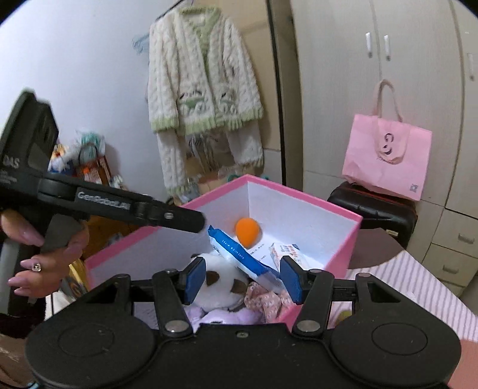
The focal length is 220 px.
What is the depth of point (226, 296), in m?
0.246
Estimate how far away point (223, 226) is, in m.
0.376
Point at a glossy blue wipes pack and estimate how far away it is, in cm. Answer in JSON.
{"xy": [239, 254], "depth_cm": 26.6}
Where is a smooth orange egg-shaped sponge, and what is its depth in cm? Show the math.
Pixel: (246, 231)
Endpoints: (237, 221), (257, 241)
Size in the image = sqrt((257 - 237)^2 + (241 - 221)^2) = 28 px
True size ≈ 4.8 cm
Distance from the camera = focal length * true size / size in the image = 220 * 4.8 / 28 = 37.7 cm
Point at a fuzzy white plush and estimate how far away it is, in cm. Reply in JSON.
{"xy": [219, 282], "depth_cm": 24.4}
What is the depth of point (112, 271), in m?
0.249
